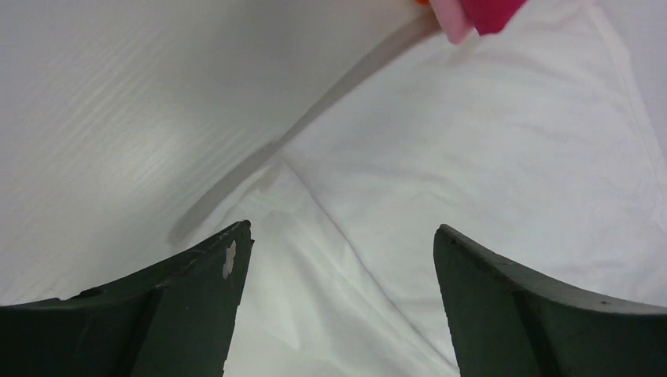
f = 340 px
Prompt: Camera distance of pixel 304,181? A rough figure will do. Say it as you would aloud.
Response: two hundred thirty-five millimetres

Prompt: I want to know how far pixel 266,296 is from pixel 206,123. A rough figure will do. Say it as you would aloud.
Response: one hundred thirty-four millimetres

Prompt: Pixel 206,123: more than 100 millimetres from the lens or not? (Y/N)
Response: Y

Prompt: What's the range from the camera to pixel 510,184? A rough figure will do. Say it as you would aloud.
Response: two hundred eighty-eight millimetres

Prompt: What is the distance between the camera and pixel 503,107? A rough figure will do. Say it as you would aloud.
Response: two hundred sixty millimetres

Prompt: Ranking pixel 371,48 and pixel 266,296 by distance from the camera, which comes out farther?
Response: pixel 266,296

Prompt: Camera distance of pixel 347,351? A rough figure will do. Say it as you would aloud.
Response: two hundred ninety-eight millimetres

Prompt: how far between pixel 371,48 and pixel 347,351
A rough figure will do. Say it as you would aloud.
Response: two hundred forty-eight millimetres

